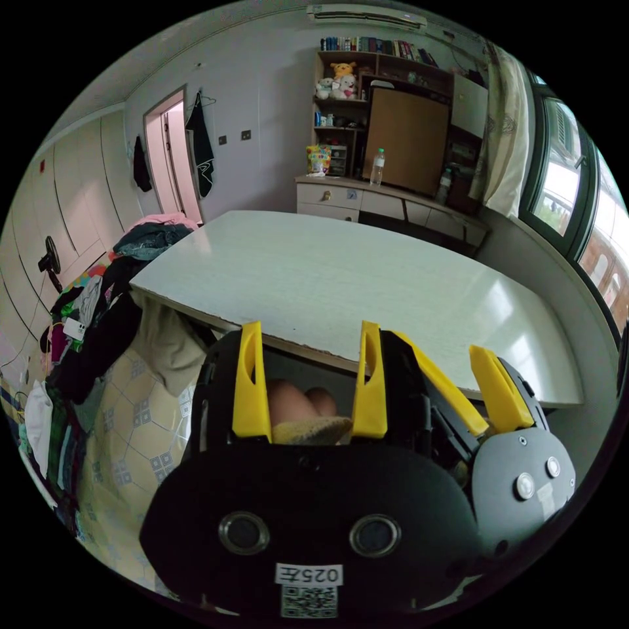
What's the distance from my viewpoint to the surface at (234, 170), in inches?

60.9in.

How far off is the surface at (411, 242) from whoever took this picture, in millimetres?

480mm.

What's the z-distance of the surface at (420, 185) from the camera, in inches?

39.7in.

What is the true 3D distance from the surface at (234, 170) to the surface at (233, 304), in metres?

2.264m.

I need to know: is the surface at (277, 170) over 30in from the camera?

Yes.

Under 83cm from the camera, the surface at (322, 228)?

Yes.

